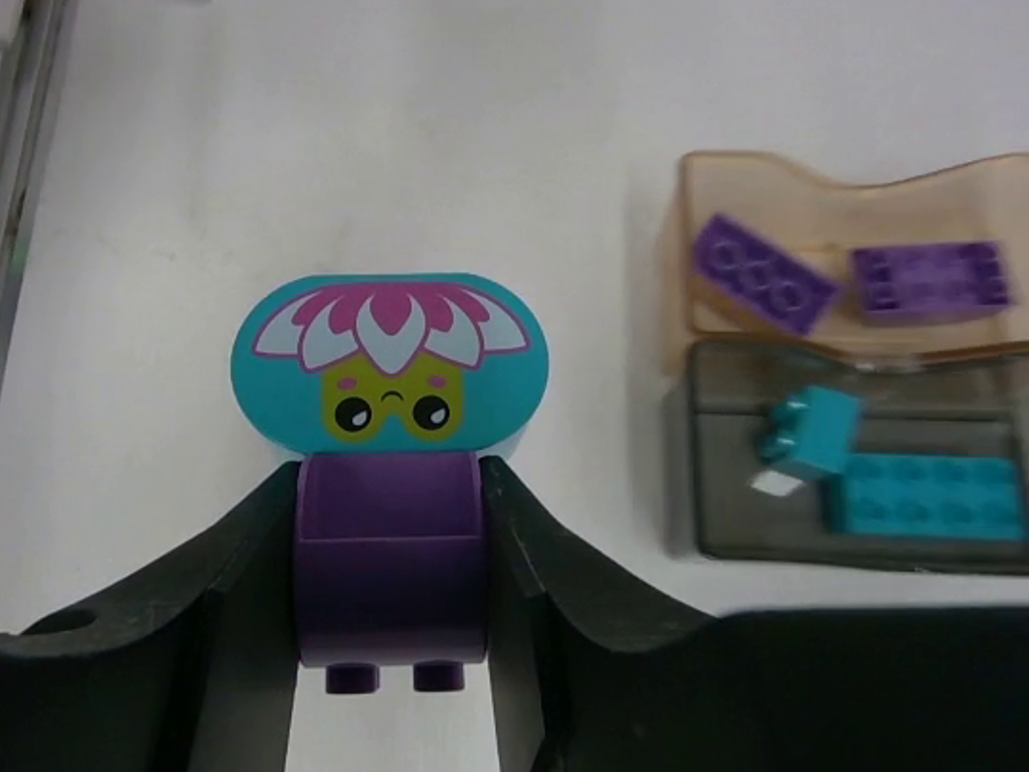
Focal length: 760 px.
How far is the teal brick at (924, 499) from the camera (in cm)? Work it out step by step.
Real size ≈ 3.2 cm
Opposite edges: (924, 537), (926, 457)
Apparent size = √((926 − 924)² + (537 − 457)²) = 80 px
Distance = focal length × real size ÷ apparent size = 760 × 3.2 ÷ 80 = 30.4 cm
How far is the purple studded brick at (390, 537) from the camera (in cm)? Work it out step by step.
Real size ≈ 3.6 cm
Opposite edges: (390, 454), (390, 664)
Apparent size = 664 − 454 = 210 px
Distance = focal length × real size ÷ apparent size = 760 × 3.6 ÷ 210 = 13.0 cm
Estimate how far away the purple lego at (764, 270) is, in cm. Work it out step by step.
Real size ≈ 2.9 cm
Opposite edges: (743, 305), (778, 249)
Apparent size = √((778 − 743)² + (305 − 249)²) = 66 px
Distance = focal length × real size ÷ apparent size = 760 × 2.9 ÷ 66 = 33.4 cm
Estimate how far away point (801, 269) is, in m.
0.323
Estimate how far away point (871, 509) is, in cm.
29.3
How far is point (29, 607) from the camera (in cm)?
33.9
